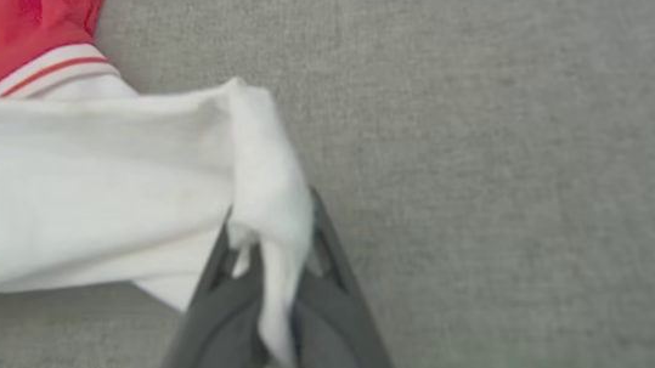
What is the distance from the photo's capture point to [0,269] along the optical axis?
138 mm

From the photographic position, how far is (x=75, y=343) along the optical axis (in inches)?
5.76

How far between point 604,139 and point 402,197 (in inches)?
2.07

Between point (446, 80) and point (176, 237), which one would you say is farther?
point (446, 80)

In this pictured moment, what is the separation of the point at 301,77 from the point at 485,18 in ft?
0.187

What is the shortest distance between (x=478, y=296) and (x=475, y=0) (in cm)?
9.3

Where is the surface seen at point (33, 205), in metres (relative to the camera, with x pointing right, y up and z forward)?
(-0.072, -0.005, 0.139)

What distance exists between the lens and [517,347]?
0.134 m

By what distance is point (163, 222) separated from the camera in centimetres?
13.5

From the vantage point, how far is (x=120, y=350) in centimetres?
14.4

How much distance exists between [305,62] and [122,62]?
63mm

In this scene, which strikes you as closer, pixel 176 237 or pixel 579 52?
pixel 176 237

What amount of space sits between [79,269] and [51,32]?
0.099 meters

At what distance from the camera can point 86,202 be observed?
138 mm

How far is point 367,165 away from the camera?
0.522ft

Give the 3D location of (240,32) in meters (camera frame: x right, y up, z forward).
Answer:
(-0.029, 0.050, 0.190)

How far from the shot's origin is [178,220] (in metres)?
0.134

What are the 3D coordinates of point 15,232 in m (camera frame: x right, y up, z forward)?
(-0.076, -0.012, 0.138)

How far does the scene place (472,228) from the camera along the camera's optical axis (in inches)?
5.80
